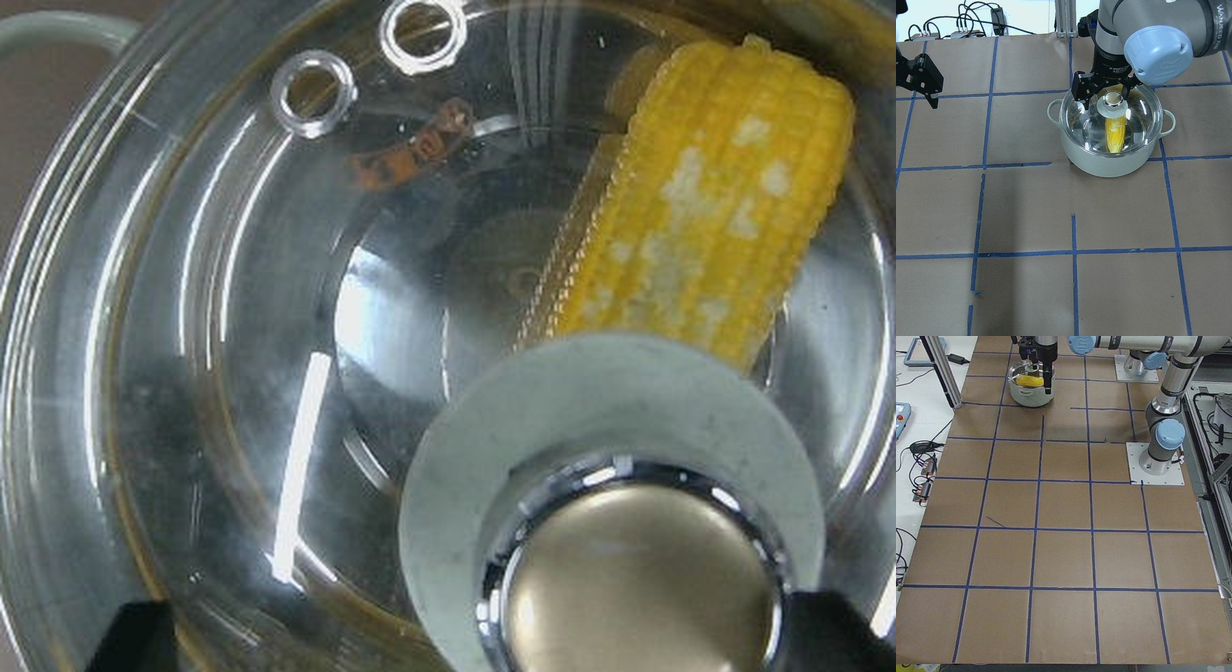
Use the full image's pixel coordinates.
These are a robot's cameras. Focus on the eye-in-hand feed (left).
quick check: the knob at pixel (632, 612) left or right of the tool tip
right
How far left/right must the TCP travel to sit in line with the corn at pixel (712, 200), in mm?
right by 59 mm
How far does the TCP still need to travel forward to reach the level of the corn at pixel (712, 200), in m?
0.075 m
